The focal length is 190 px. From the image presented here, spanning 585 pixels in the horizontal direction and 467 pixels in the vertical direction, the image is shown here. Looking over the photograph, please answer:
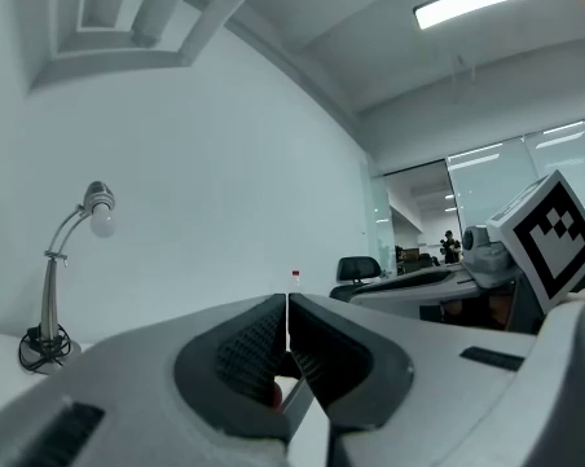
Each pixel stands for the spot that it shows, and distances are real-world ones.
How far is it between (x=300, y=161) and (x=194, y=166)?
0.744m

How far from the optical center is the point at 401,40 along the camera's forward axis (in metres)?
1.549

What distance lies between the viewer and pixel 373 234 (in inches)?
83.47

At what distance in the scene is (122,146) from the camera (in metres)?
0.473

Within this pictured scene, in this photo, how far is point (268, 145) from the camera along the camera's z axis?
1008 mm

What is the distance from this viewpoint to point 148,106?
0.524 metres

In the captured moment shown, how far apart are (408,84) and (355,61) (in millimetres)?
993

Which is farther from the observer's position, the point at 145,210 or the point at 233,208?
the point at 233,208

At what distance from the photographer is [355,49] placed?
176.3cm

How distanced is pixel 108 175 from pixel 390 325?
29.25 inches

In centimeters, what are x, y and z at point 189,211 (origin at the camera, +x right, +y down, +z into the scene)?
(-37.6, -7.2, 65.9)

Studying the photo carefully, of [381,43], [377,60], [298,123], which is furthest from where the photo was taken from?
[377,60]

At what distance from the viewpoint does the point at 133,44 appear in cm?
43.0

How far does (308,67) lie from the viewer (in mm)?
1840

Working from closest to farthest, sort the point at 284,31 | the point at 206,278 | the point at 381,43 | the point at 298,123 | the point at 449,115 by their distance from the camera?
the point at 206,278, the point at 298,123, the point at 284,31, the point at 381,43, the point at 449,115

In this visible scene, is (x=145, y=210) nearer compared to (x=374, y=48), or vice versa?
(x=145, y=210)

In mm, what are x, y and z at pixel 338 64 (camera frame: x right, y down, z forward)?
(649, -2241, 1987)

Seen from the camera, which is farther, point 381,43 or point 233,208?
point 381,43

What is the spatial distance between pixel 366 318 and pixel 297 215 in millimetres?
1062

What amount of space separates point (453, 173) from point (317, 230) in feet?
7.368

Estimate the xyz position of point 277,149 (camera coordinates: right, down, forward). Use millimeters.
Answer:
(-86, -491, 1068)

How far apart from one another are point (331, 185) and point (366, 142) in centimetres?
185.6

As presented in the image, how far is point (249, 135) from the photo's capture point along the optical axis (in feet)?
2.973
